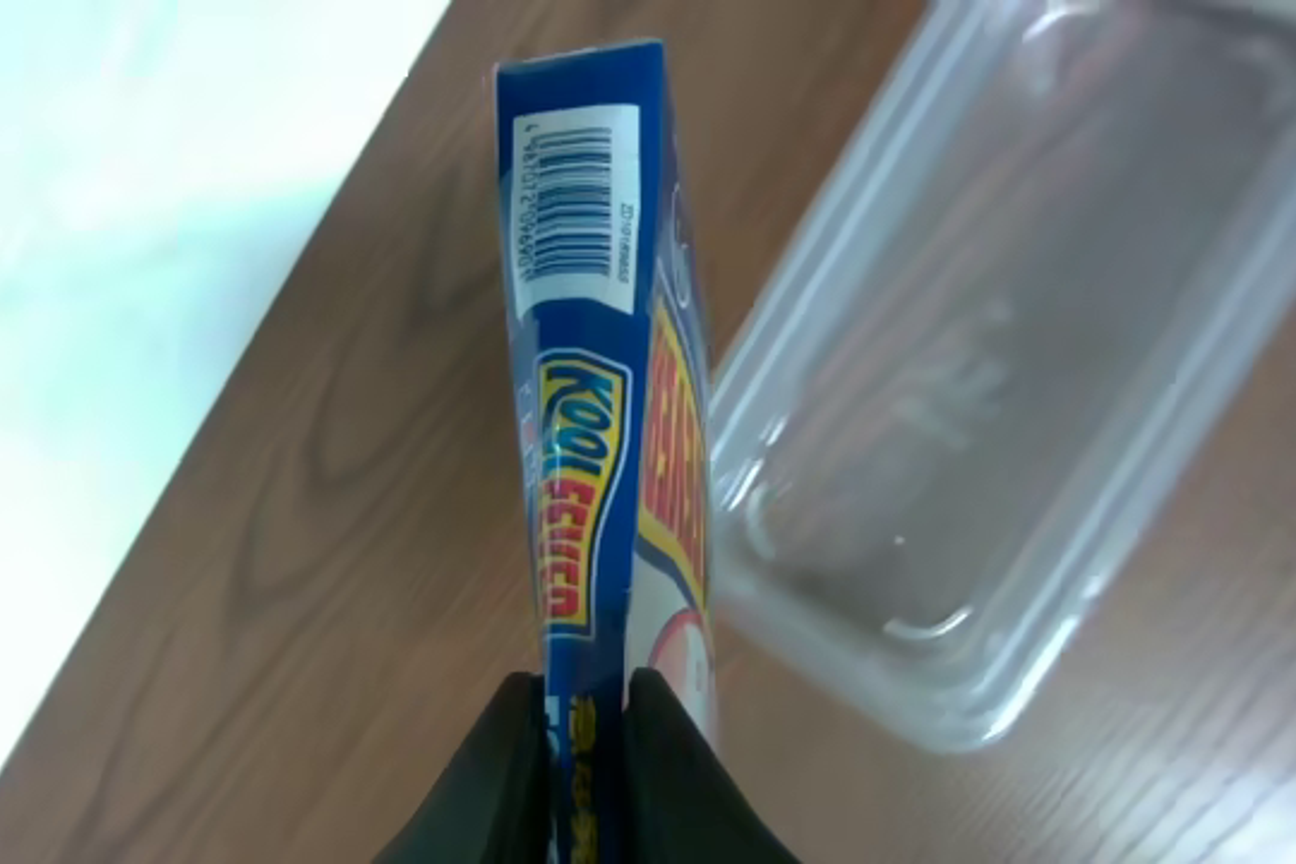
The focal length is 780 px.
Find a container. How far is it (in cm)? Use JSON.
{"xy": [1038, 277], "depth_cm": 33.1}
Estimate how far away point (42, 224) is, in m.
0.35
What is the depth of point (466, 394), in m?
0.43
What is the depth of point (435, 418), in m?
0.43
